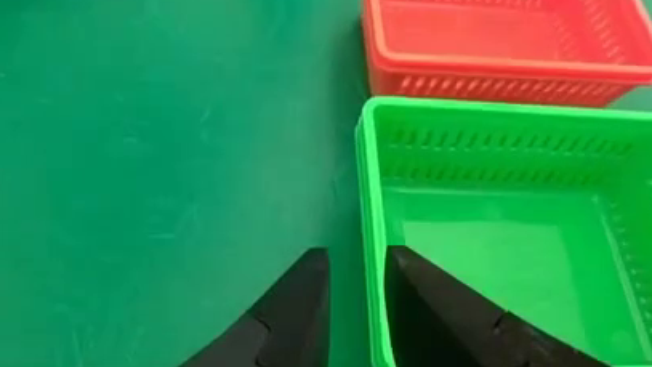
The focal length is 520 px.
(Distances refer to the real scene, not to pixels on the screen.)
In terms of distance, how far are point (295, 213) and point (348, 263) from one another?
0.04 metres

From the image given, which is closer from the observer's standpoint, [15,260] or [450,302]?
[450,302]

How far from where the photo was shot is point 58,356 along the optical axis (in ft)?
0.71

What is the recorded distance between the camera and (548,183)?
10.87 inches

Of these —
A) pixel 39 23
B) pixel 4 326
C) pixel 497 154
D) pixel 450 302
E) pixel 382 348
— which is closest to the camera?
pixel 450 302

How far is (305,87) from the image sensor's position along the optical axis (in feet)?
0.99

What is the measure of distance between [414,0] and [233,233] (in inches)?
7.43

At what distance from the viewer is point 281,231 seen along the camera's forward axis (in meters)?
0.26

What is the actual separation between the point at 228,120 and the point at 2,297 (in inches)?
5.40

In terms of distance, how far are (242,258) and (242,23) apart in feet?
0.51

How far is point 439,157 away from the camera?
25.2 centimetres

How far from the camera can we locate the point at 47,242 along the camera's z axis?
0.778 ft

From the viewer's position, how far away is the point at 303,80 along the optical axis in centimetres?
30.5

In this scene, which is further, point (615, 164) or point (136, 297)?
point (615, 164)

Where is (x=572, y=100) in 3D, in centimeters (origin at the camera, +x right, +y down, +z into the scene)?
(12.7, -4.3, 27.1)

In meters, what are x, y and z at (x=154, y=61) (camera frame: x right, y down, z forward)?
(-0.100, -0.071, 0.296)

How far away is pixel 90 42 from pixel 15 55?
0.04 m

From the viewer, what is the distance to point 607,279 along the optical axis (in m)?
0.26

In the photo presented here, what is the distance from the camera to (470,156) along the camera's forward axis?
0.831 ft

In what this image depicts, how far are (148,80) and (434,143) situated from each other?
163 mm

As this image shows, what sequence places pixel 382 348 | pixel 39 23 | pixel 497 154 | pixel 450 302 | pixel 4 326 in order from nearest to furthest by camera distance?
1. pixel 450 302
2. pixel 382 348
3. pixel 4 326
4. pixel 497 154
5. pixel 39 23

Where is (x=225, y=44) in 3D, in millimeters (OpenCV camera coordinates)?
(-61, -84, 310)

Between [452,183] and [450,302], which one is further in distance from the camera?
[452,183]
